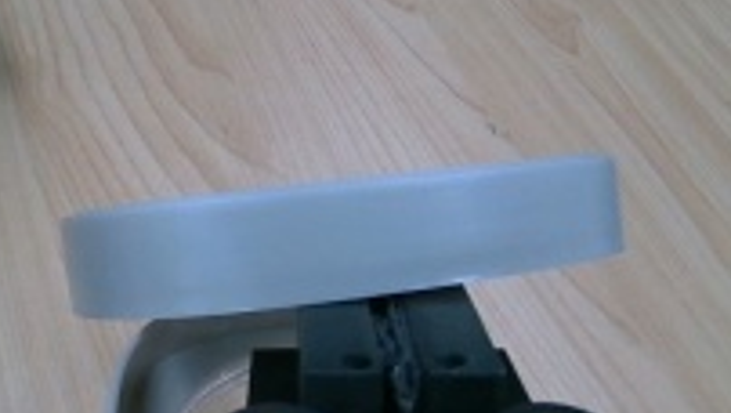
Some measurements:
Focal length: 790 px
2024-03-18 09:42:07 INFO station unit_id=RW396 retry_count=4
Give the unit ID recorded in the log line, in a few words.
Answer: RW396
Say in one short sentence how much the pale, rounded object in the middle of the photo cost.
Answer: I can't tell its price from the photo.
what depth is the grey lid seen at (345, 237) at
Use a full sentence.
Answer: The range from the camera to the grey lid seen at (345, 237) is 9.0 centimeters.
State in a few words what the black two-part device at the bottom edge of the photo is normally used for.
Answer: Gripping and holding objects
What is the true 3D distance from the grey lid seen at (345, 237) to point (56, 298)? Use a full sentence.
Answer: Taking depth into account, the grey lid seen at (345, 237) and point (56, 298) are 19.4 centimeters apart.
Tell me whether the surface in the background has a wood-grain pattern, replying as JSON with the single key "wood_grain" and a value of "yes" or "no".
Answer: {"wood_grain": "yes"}
